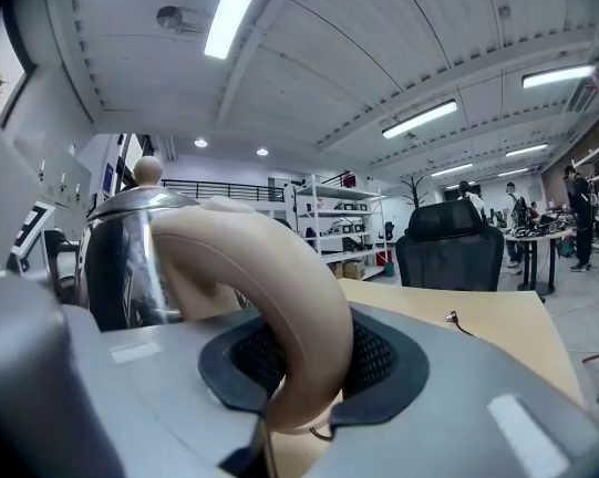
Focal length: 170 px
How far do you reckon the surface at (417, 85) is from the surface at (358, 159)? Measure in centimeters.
~208.6 cm
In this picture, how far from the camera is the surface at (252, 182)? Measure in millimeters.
~6918 mm
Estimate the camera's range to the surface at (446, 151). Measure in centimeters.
~240.5 cm
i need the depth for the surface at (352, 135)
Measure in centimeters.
~203.5 cm
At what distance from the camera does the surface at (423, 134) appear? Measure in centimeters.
~206.9 cm
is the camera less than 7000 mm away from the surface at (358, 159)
yep
